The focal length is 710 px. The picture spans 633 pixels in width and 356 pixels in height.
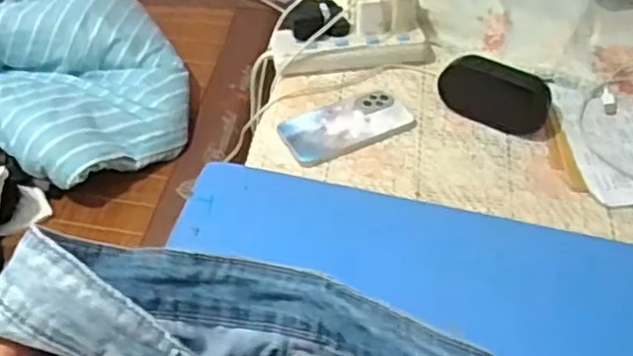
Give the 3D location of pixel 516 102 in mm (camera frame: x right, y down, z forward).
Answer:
(248, -93, 898)

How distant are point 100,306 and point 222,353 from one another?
103mm

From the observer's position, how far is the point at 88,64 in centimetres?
136.4

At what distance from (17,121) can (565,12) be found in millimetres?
888

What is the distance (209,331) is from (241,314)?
0.021 m

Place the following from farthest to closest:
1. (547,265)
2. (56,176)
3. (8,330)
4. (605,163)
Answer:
(56,176) > (605,163) > (547,265) > (8,330)

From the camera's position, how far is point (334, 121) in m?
0.904

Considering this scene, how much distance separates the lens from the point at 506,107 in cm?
90.6

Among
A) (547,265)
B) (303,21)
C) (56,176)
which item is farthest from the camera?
(56,176)

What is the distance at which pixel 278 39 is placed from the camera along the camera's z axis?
3.231 ft

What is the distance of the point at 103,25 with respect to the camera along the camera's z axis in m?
1.342

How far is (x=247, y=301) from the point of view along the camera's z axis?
0.429 m

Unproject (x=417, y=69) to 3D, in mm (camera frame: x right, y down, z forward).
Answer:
(139, -150, 997)

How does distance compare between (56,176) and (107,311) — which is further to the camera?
(56,176)

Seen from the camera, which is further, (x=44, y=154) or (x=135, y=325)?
(x=44, y=154)

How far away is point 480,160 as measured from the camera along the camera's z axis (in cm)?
88.5

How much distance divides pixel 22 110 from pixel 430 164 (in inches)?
28.57

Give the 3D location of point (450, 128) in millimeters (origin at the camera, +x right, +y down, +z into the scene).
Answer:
(171, -64, 924)

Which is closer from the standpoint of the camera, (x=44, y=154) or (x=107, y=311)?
(x=107, y=311)

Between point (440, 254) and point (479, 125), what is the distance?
21.9cm

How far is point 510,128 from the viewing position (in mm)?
913

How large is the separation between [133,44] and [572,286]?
3.114 ft

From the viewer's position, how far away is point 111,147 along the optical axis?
122.3 centimetres
